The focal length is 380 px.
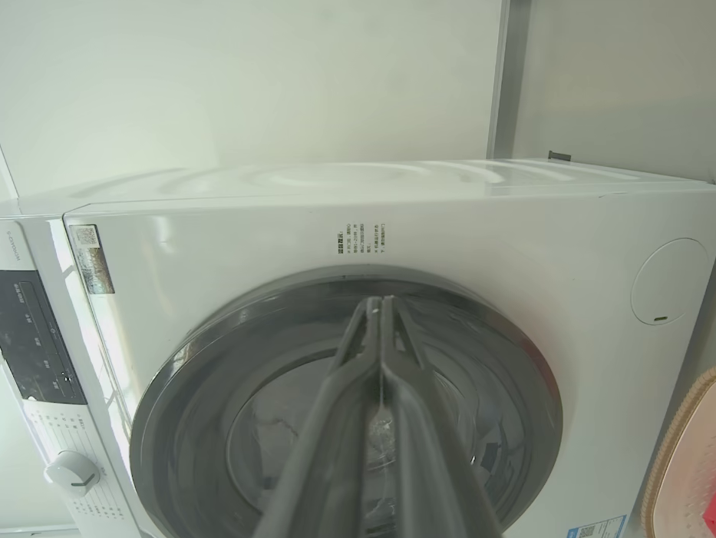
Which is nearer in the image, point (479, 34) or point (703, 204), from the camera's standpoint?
point (703, 204)

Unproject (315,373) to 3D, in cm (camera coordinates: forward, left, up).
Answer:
(43.3, 4.8, -11.9)

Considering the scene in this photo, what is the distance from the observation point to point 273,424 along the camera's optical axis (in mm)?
473

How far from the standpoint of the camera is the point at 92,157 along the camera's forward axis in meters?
0.97

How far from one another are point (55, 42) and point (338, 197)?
0.90m

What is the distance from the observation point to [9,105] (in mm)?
923

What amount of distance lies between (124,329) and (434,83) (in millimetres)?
847

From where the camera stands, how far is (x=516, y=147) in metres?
1.05

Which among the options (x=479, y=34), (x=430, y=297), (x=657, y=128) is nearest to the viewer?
(x=430, y=297)

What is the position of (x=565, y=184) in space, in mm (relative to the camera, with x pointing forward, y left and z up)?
(446, -252, 104)

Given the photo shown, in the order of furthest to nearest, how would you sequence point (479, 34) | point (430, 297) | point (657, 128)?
point (479, 34) → point (657, 128) → point (430, 297)

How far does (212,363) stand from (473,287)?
0.937ft

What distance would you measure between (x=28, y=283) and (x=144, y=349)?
0.447 ft

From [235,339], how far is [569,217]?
370mm

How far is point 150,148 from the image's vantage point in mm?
969

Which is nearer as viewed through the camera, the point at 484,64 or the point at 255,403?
the point at 255,403

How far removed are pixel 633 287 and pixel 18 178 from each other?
128.3 centimetres

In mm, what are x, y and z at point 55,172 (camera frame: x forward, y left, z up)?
(977, 715, 227)

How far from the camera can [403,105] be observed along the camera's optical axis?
37.51 inches

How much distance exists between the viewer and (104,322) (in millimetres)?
417

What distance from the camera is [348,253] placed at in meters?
0.40

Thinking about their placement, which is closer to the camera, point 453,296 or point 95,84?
point 453,296

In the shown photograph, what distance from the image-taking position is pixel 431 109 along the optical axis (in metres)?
0.96
